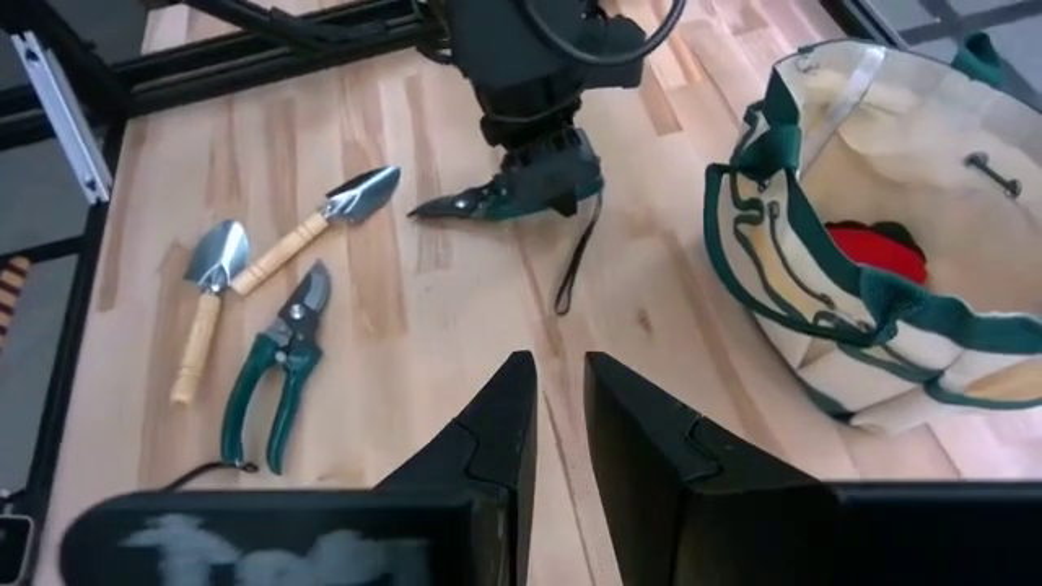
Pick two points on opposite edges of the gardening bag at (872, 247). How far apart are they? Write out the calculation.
True size ≈ 22.5 cm
Endpoints: (872, 44), (872, 430)
Size in the image = 430 - 44 = 386 px
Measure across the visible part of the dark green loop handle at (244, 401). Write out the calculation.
True size ≈ 9.1 cm
Endpoints: (225, 461), (266, 336)
Size in the image = √((266 - 225)² + (461 - 336)²) = 132 px
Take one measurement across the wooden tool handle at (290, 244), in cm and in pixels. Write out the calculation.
True size ≈ 9.2 cm
Endpoints: (235, 291), (322, 218)
Size in the image = √((322 - 235)² + (291 - 218)²) = 114 px
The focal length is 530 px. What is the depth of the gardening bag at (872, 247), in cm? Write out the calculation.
Depth = focal length · true size / size in the image = 530 · 22.5 / 386 = 30.9 cm
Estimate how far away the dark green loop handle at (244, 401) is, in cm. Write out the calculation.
Depth = focal length · true size / size in the image = 530 · 9.1 / 132 = 36.5 cm
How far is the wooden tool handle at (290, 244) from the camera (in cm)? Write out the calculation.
Depth = focal length · true size / size in the image = 530 · 9.2 / 114 = 42.8 cm
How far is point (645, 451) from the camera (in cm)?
7.1
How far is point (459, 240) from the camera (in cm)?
43.8
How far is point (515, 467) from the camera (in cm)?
6.3
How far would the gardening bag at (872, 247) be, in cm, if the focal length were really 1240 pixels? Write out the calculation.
Depth = focal length · true size / size in the image = 1240 · 22.5 / 386 = 72.3 cm
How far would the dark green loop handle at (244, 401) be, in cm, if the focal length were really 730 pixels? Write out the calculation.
Depth = focal length · true size / size in the image = 730 · 9.1 / 132 = 50.3 cm
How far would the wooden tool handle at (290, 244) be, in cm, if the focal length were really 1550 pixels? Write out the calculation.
Depth = focal length · true size / size in the image = 1550 · 9.2 / 114 = 125.1 cm
